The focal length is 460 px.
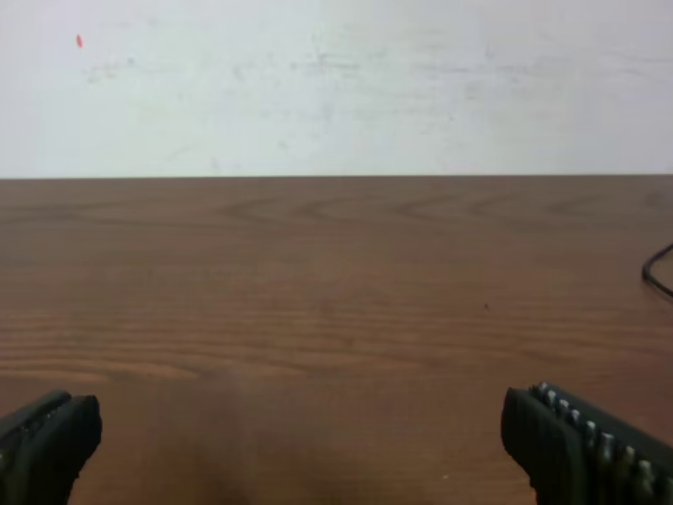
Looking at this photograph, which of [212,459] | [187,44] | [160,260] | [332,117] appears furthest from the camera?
[332,117]

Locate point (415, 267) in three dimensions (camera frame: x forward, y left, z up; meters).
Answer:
(0.448, -0.076, -0.014)

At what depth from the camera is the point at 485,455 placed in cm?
27.6

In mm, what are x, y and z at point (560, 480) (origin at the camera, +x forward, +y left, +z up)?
(86, -41, -42)

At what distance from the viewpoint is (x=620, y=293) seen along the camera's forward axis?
0.428 m

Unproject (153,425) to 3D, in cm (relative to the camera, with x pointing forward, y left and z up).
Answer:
(27.7, 11.5, -10.8)

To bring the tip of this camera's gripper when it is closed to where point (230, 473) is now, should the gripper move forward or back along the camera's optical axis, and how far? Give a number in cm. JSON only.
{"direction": "forward", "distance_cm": 15.9}

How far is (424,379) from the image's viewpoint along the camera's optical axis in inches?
12.77

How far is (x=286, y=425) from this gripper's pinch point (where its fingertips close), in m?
0.205

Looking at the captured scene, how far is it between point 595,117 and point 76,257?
0.660m

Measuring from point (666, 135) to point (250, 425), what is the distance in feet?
2.253

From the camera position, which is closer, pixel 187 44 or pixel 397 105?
pixel 187 44

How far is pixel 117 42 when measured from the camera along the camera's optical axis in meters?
0.506

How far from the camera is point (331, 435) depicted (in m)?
0.280

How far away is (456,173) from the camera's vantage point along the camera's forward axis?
0.640 meters

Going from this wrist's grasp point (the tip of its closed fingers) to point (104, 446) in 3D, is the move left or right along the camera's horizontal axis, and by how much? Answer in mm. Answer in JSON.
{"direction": "left", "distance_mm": 132}

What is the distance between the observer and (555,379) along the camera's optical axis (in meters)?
0.332

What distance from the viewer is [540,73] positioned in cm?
59.0

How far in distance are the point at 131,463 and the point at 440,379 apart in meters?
0.207

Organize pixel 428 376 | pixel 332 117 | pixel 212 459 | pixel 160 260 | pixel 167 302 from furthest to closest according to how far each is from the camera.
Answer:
1. pixel 332 117
2. pixel 160 260
3. pixel 167 302
4. pixel 428 376
5. pixel 212 459

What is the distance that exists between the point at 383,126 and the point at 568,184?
27.3cm

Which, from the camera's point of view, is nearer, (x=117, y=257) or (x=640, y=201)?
(x=117, y=257)

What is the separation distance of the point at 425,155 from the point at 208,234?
1.023 ft

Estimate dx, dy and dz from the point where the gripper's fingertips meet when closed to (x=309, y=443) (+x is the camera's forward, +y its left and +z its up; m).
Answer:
(0.179, 0.010, -0.081)

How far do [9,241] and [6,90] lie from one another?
19.7cm

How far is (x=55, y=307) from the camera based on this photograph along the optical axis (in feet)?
1.206

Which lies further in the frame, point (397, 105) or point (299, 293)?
point (397, 105)
